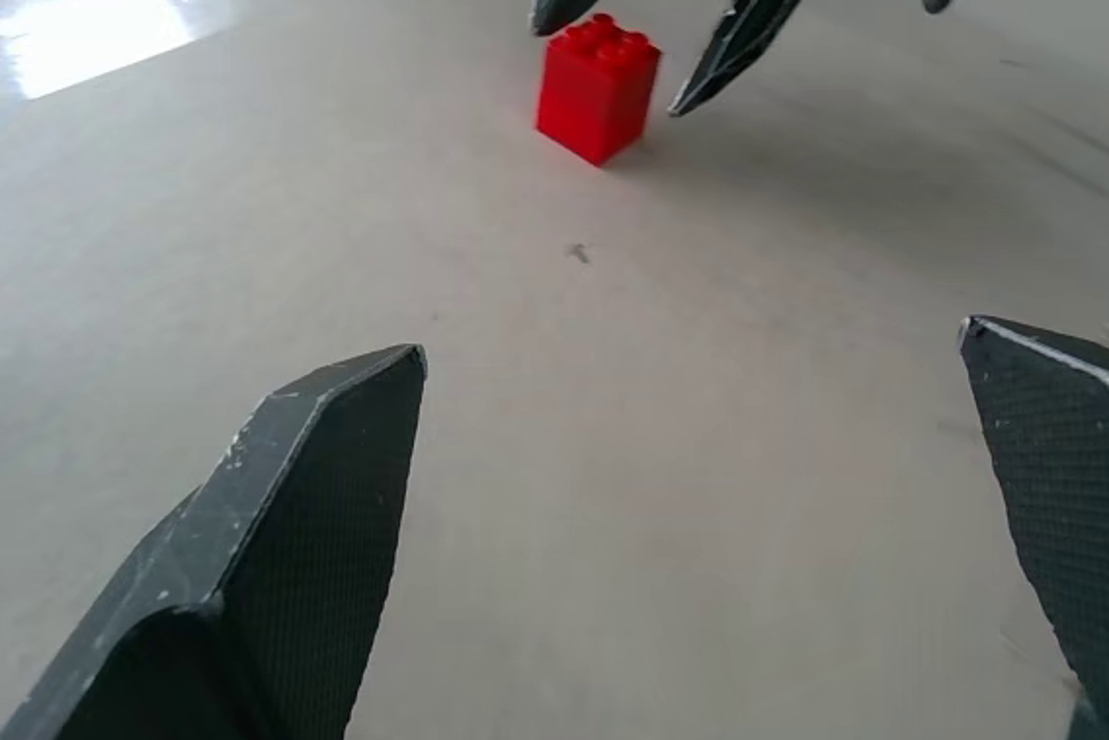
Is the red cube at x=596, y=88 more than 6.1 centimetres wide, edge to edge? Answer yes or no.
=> no
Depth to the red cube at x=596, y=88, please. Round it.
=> 25 centimetres
